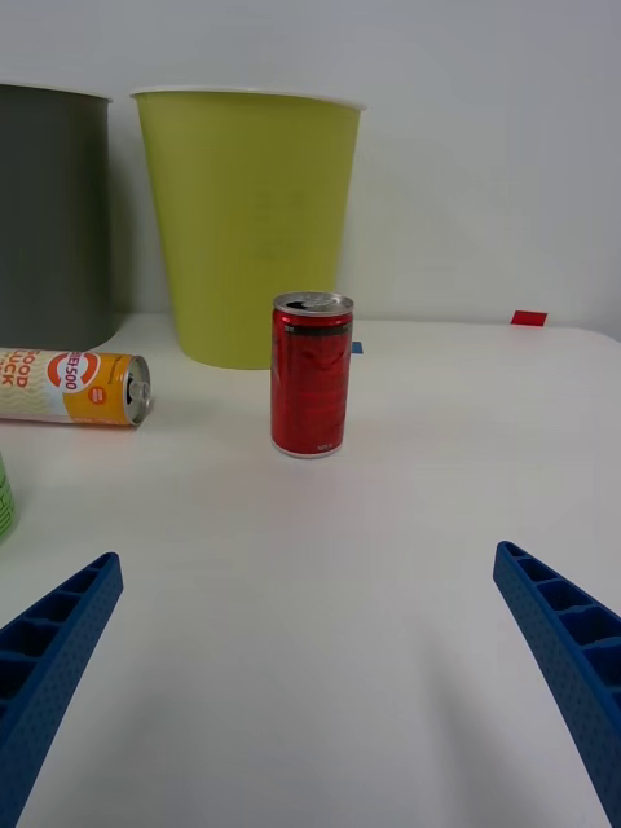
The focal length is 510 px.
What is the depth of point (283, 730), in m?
0.190
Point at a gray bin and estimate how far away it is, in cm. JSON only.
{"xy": [54, 214], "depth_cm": 44.5}
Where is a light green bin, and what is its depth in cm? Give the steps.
Position in the image: (239, 202)
Edges: (224, 366), (248, 91)
Size in pixels = √((248 − 224)² + (366 − 91)²) = 276 px
Physical size ≈ 23.1 cm
Distance = focal length × physical size ÷ size in pixels = 510 × 23.1 ÷ 276 = 42.7 cm
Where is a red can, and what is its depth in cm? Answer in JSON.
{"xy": [311, 346], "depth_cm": 31.1}
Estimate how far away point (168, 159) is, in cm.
41.2
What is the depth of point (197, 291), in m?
0.464
